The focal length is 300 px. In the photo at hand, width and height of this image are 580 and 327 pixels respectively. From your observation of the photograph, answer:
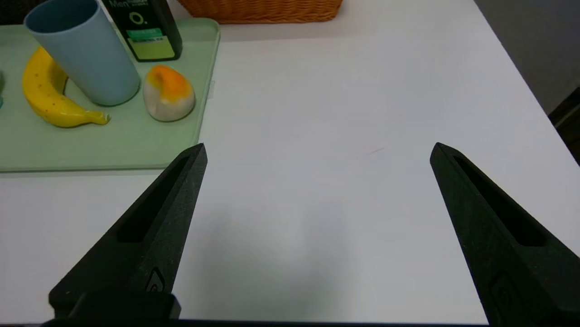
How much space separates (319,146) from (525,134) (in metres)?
0.230

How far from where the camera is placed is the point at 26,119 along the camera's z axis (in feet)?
1.176

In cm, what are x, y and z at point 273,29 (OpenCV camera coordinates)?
(-2.8, -20.8, 44.8)

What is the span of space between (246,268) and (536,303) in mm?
221

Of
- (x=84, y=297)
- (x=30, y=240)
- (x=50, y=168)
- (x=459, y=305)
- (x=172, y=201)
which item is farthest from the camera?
(x=50, y=168)

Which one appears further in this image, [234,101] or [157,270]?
[234,101]

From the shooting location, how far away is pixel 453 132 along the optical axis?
32.8cm

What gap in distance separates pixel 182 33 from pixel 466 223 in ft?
1.551

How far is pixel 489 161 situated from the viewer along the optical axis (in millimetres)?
306

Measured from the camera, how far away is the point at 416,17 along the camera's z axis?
0.454 meters

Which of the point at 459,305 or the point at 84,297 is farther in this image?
the point at 459,305

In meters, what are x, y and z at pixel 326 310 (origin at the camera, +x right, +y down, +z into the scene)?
(0.027, 0.116, 0.234)

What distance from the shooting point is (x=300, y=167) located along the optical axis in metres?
0.310

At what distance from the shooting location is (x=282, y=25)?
45.4cm

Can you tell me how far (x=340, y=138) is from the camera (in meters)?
0.329

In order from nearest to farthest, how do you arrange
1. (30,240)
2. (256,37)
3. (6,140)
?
1. (30,240)
2. (6,140)
3. (256,37)

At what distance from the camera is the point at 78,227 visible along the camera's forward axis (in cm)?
28.1

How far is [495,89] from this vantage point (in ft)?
1.189

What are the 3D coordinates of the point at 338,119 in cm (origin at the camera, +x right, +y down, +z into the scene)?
(5.4, -5.3, 34.4)

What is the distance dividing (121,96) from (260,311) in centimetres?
30.0

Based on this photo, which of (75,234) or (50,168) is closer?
(75,234)

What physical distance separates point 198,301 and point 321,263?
10.8 cm

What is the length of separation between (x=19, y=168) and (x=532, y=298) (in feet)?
1.412
